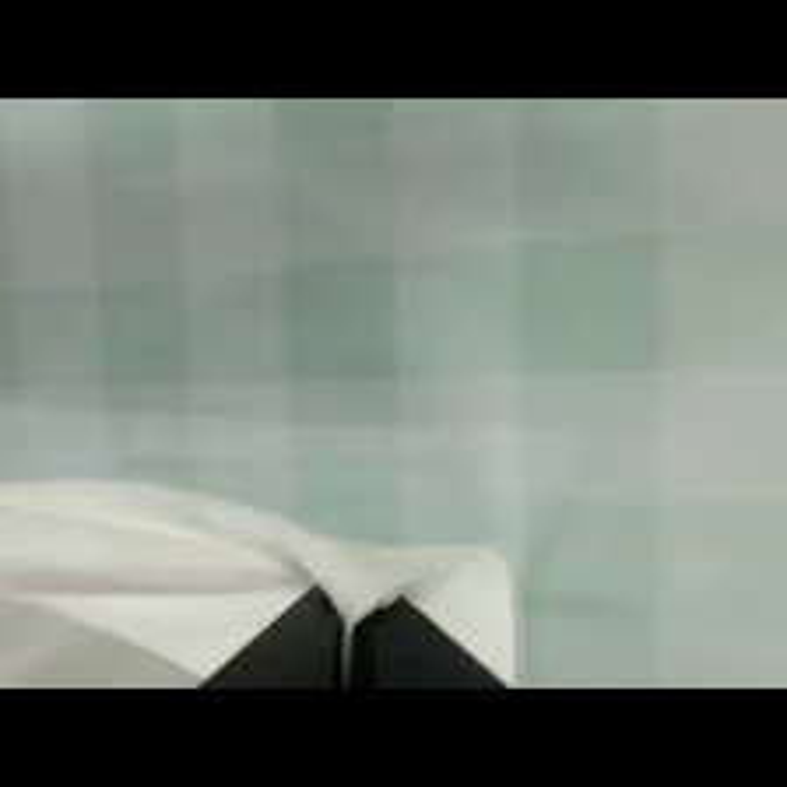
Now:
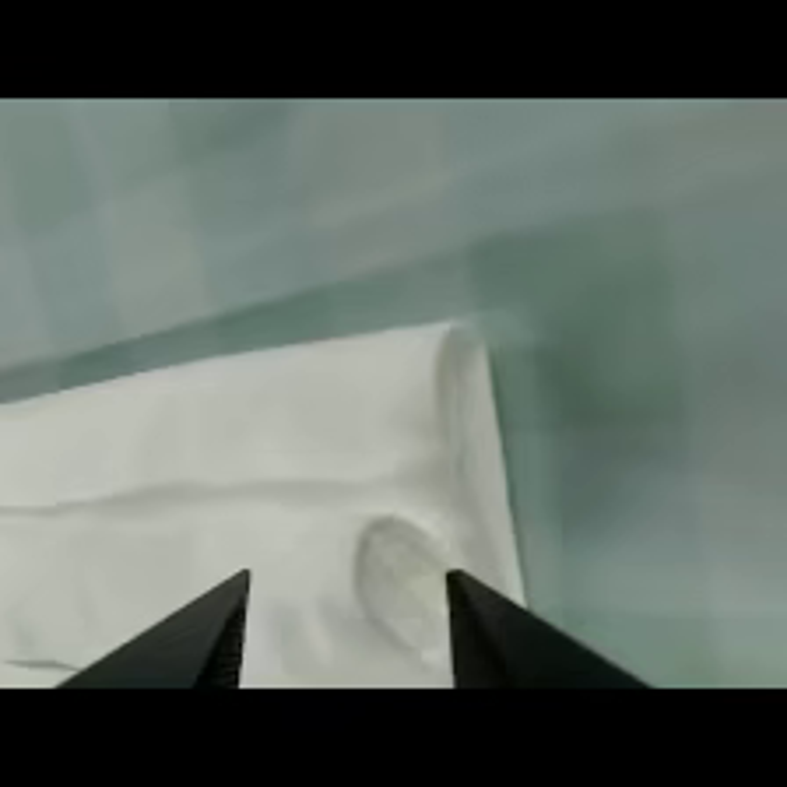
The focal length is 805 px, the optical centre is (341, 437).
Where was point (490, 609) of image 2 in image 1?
on the gripper
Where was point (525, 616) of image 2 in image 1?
on the gripper
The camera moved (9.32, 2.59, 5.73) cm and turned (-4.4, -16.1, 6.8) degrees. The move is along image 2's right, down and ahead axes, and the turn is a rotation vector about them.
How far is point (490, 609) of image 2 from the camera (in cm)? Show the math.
Match in image 1: it moves with the camera, so can't triangulate
Estimated depth ~ 16.8 cm
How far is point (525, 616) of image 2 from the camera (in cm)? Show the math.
Match in image 1: it moves with the camera, so can't triangulate
Estimated depth ~ 16.4 cm
